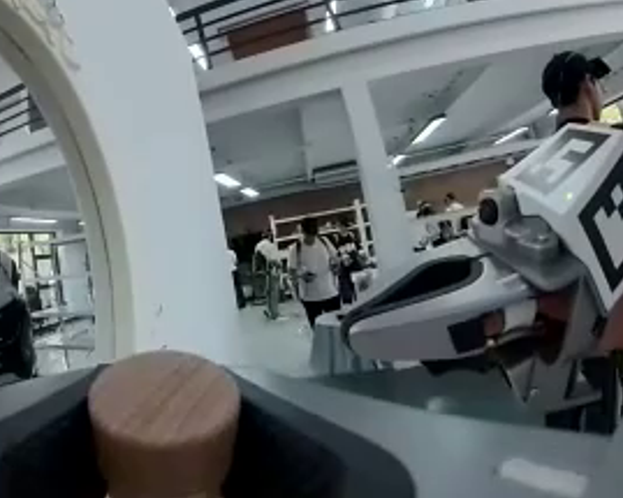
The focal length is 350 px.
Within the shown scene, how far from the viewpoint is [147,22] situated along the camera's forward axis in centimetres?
67.4

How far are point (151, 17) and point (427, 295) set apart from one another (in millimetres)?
937

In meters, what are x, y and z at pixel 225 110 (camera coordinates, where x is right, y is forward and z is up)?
(-0.685, 2.882, 1.220)

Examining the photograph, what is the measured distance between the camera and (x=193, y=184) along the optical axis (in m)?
0.860

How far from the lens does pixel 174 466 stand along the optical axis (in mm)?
71

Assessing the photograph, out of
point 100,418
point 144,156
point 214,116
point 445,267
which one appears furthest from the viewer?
point 214,116

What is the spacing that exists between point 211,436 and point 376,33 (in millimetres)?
3296

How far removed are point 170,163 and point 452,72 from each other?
11.137ft

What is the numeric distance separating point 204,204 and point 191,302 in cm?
37.6

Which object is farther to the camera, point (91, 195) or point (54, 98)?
point (91, 195)

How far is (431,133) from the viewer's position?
16.257 ft

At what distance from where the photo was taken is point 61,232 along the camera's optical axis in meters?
3.743

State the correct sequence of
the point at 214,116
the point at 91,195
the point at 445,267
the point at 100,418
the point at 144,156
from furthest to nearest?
the point at 214,116 → the point at 144,156 → the point at 91,195 → the point at 445,267 → the point at 100,418

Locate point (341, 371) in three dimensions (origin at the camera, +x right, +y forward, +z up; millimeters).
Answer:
(285, 3073, -1021)

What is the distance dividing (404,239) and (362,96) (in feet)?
3.860

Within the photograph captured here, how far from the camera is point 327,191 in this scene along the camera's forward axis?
19.543ft

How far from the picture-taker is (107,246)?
1.310 feet

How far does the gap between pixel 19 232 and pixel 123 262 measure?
4.649m

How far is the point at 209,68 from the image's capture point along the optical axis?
2962 millimetres

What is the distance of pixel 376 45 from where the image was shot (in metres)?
2.809

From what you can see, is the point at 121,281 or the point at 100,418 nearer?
the point at 100,418

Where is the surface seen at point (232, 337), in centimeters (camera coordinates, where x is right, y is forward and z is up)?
(-23.2, 109.0, -28.1)

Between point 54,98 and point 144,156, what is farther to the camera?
point 144,156
